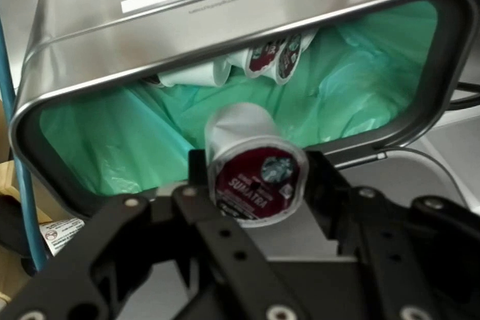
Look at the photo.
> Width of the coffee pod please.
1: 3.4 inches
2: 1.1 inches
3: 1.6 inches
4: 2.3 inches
3
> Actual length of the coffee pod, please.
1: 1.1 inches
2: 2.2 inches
2
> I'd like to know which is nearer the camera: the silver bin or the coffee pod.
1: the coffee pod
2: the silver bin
1
